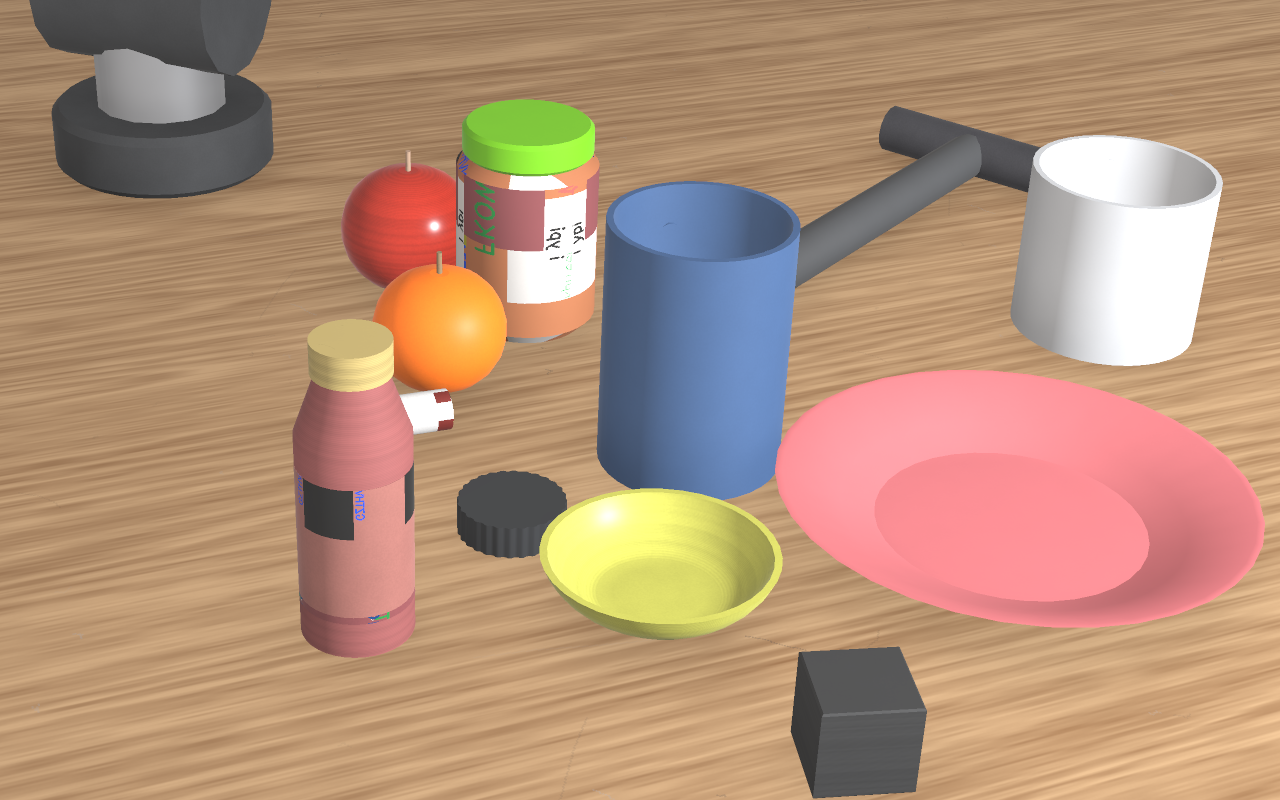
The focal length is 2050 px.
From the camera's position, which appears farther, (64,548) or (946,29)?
(946,29)

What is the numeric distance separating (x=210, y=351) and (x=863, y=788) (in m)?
0.411

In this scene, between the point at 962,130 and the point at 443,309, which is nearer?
the point at 443,309

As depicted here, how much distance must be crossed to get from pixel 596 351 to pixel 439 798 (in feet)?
1.082

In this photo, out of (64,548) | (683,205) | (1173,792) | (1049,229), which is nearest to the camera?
(1173,792)

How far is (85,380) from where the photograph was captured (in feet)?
3.065

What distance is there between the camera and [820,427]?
0.888 meters

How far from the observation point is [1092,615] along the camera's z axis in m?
0.779

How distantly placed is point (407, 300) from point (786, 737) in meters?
0.287

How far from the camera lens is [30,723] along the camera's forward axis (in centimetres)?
72.0

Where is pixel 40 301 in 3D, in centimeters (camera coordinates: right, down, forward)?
(-29.2, -4.8, 100.0)

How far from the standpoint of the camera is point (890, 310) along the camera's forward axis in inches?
40.67

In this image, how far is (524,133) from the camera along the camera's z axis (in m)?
0.947

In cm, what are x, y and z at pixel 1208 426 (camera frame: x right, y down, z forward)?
(26.1, 1.2, 94.4)

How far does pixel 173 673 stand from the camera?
749 millimetres

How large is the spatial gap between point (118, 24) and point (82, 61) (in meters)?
0.223

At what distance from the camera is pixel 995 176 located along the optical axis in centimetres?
117.0
